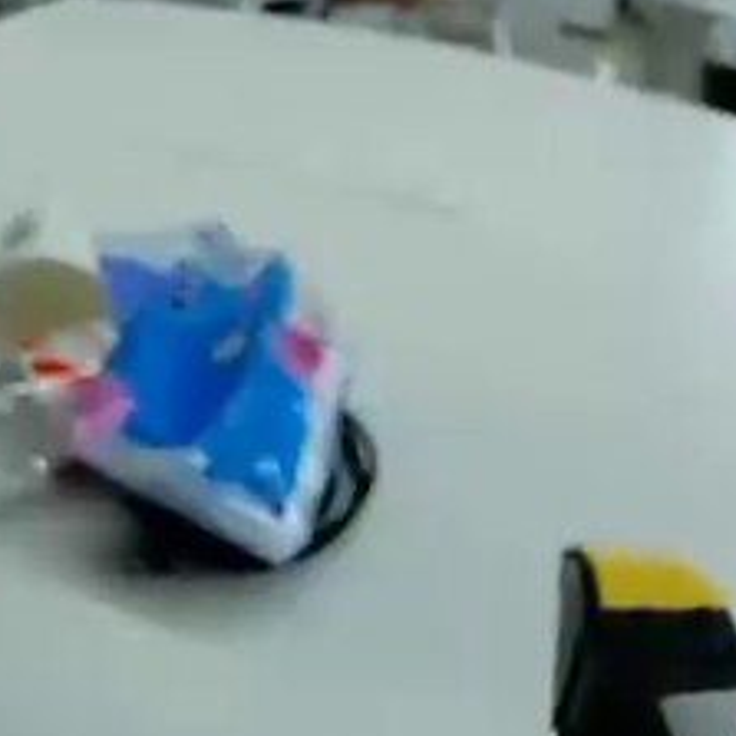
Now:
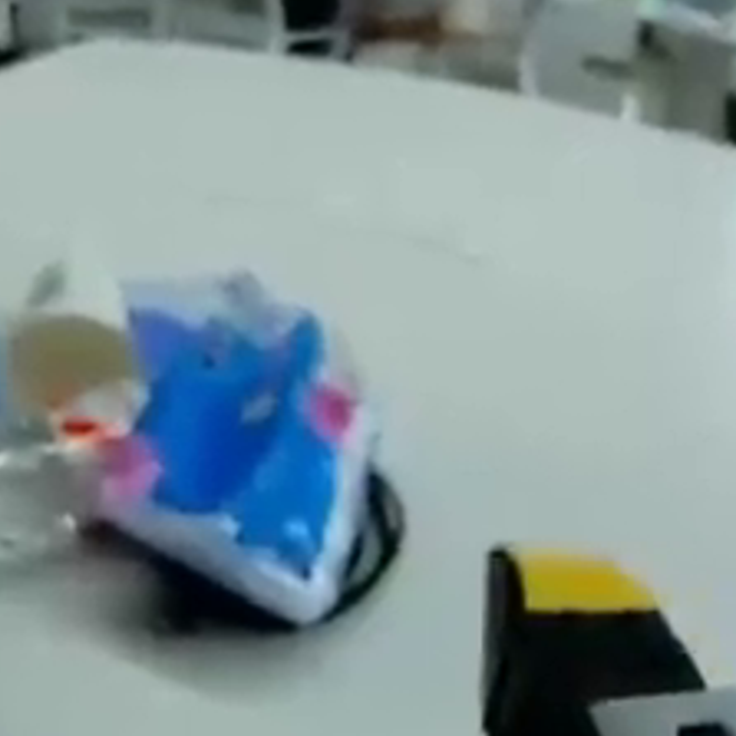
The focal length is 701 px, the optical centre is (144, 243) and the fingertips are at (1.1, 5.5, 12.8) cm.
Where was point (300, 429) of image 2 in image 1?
[269, 368]
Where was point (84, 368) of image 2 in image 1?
[54, 308]
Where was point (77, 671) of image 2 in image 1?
[51, 613]
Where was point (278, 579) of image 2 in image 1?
[250, 515]
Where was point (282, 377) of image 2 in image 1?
[251, 317]
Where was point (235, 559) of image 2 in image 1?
[206, 494]
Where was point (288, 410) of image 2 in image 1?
[258, 349]
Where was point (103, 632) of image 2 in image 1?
[78, 572]
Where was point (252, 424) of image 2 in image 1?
[222, 362]
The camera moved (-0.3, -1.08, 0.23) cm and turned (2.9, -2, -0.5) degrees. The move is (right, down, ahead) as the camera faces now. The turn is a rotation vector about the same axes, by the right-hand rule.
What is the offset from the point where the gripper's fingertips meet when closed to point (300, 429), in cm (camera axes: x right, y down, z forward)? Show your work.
Match in image 1: (269, 368)
Lens distortion: too large to triangulate
Depth by eye: about 28.5 cm
Right of the camera: about 6.6 cm
Down from the camera: about 7.9 cm
From the fingertips = (right, down, depth) - fingertips = (6.6, 7.9, 28.5) - (1.1, 5.5, 12.8) = (5.5, 2.4, 15.7) cm
Would the fingertips close on that exact spot? no
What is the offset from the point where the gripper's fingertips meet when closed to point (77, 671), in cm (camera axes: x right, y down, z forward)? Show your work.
Match in image 1: (51, 613)
Lens distortion: too large to triangulate
Depth by eye: about 24.3 cm
Right of the camera: about -2.7 cm
Down from the camera: about 17.3 cm
From the fingertips = (right, down, depth) - fingertips = (-2.7, 17.3, 24.3) - (1.1, 5.5, 12.8) = (-3.8, 11.8, 11.5) cm
Would the fingertips close on that exact spot? no
